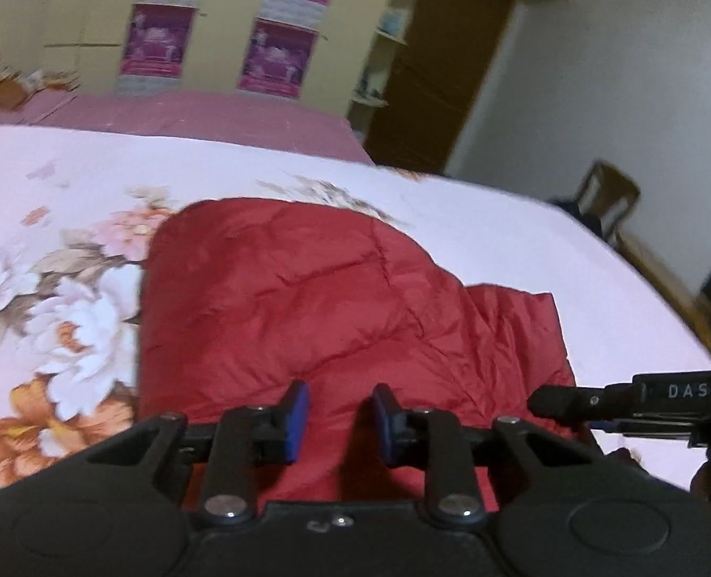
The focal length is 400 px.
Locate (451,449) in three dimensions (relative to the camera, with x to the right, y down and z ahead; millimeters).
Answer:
(21, 36, 82)

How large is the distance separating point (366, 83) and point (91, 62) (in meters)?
1.785

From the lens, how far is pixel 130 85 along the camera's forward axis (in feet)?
5.711

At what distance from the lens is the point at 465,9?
2264mm

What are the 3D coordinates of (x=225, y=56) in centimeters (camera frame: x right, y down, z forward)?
(-70.1, -127.8, 183.8)

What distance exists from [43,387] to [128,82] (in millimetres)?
2232

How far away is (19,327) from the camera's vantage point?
197mm

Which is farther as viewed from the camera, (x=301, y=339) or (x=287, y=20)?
(x=287, y=20)

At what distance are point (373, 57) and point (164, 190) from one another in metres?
2.496

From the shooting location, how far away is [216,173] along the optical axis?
1.485 ft

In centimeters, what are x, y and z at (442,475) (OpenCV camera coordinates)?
(1.7, 3.6, 7.0)

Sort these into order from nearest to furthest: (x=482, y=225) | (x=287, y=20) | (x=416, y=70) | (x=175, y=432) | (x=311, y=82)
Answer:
(x=175, y=432), (x=482, y=225), (x=287, y=20), (x=311, y=82), (x=416, y=70)

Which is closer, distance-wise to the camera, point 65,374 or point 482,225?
point 65,374

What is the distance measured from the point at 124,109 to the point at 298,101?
1.120 metres

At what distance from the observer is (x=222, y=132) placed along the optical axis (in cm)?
127.7

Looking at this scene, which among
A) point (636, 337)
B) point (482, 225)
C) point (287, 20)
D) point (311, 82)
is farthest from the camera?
point (311, 82)

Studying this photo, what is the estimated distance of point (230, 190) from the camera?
42.8 centimetres

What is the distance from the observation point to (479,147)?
290.3cm

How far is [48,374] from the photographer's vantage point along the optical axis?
0.184 metres

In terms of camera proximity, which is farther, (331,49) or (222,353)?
(331,49)

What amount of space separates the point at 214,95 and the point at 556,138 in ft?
6.708

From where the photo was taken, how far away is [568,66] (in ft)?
6.723

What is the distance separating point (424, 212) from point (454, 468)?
1.675 ft
